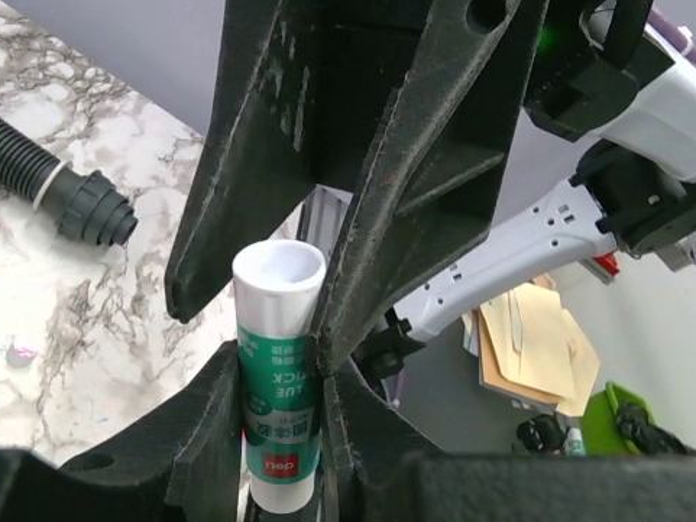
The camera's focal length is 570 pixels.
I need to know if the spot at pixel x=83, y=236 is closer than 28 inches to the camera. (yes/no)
yes

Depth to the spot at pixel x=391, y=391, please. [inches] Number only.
27.8

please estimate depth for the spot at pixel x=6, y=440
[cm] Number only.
39.4

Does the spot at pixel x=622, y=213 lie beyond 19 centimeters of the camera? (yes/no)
yes

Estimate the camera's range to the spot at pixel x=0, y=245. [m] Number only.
0.473

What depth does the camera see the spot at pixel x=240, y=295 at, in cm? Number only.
11.3

